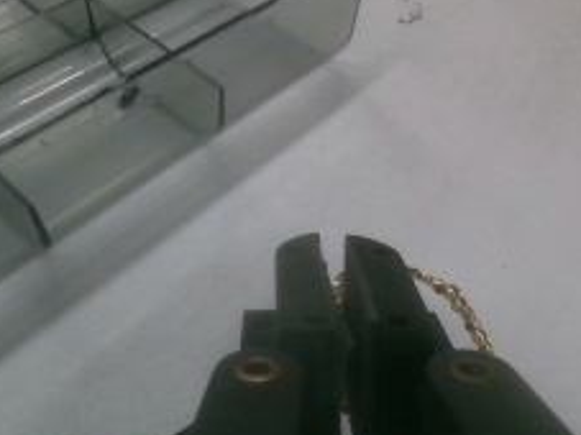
Prompt: State how much farther from the camera the spot at 339,29 is than the spot at 101,262.
(A) 3.8 centimetres (B) 2.0 centimetres
Response: A

Prompt: I'd like to know the distance between the spot at 101,262 and the spot at 579,19.
(A) 11.7 centimetres (B) 38.8 centimetres (C) 6.4 centimetres (D) 21.3 centimetres
Response: D

Prompt: please estimate depth for the spot at 579,205
(A) 27.1 centimetres (B) 17.3 centimetres
Response: B

Prompt: distance camera the spot at 57,326
(A) 62.0 centimetres (B) 28.9 centimetres (C) 6.3 centimetres (D) 13.4 centimetres
Response: D

Prompt: What is the distance between the spot at 339,29 and the spot at 579,205, measured point to point?
(A) 18.6 centimetres (B) 9.4 centimetres (C) 4.8 centimetres
Response: B

Prompt: How far apart, point to point, are the spot at 259,65 and the spot at 57,326?
(A) 2.7 centimetres (B) 4.9 centimetres (C) 8.9 centimetres
Response: C

Prompt: Camera-to-spot at 469,103 range?
(A) 55.6 centimetres (B) 33.2 centimetres (C) 19.8 centimetres
Response: C

